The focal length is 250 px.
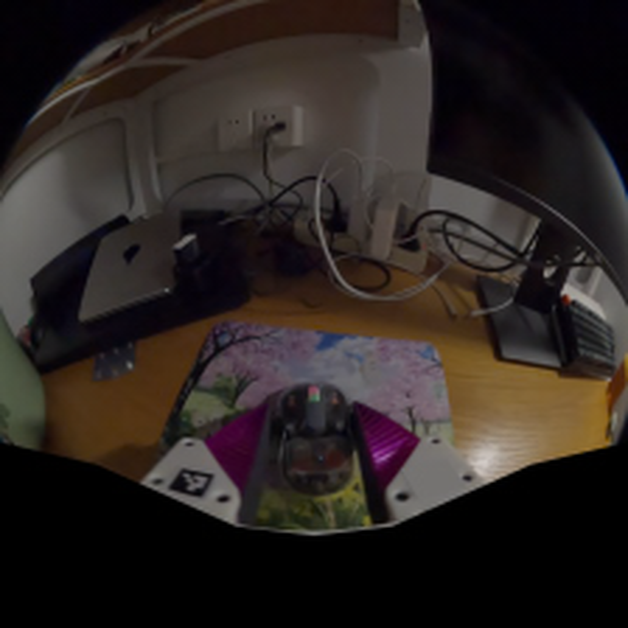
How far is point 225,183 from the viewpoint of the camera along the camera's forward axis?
0.486 m

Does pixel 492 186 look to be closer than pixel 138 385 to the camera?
Yes

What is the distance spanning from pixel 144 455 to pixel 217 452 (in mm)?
146

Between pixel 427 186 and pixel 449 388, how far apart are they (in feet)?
1.087

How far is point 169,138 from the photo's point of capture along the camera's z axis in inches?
16.27

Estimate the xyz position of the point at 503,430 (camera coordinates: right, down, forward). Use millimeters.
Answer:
(203, 126, 177)

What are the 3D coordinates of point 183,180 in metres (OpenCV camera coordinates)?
(-0.336, -0.339, 0.495)

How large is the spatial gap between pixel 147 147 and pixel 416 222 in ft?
2.215

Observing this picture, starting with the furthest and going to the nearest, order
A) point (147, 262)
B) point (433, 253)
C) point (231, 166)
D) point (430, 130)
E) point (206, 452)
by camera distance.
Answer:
point (231, 166) → point (433, 253) → point (147, 262) → point (430, 130) → point (206, 452)

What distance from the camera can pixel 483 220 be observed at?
386mm

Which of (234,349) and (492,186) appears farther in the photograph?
(234,349)

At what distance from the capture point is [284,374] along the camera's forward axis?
0.235m

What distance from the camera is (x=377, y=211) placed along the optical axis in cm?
29.9

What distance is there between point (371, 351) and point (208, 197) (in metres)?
0.527

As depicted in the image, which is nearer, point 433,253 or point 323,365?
point 323,365

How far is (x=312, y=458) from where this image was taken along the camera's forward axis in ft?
0.471

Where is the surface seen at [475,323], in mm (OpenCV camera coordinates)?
(229, 15, 295)

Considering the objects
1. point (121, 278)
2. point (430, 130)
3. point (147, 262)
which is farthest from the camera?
point (147, 262)

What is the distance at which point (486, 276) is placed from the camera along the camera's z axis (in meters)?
0.367

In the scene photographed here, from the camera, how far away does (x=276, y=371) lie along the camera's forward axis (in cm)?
23.7

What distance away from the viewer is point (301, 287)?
34.1cm

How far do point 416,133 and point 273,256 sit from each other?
34.6 cm

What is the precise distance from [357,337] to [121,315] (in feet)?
0.973
